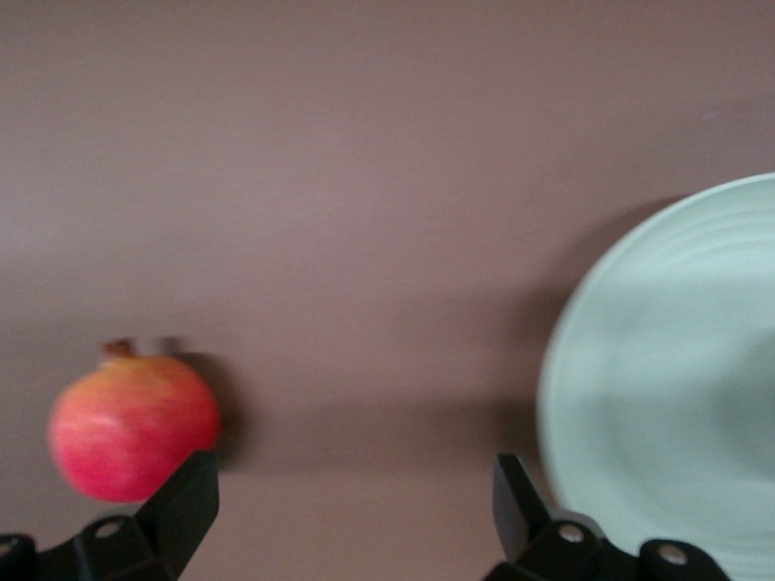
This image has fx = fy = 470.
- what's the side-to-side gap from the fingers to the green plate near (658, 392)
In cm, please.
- Roughly 15.3 cm to the right for the green plate.
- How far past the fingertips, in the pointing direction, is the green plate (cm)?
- Still 8.0 cm.
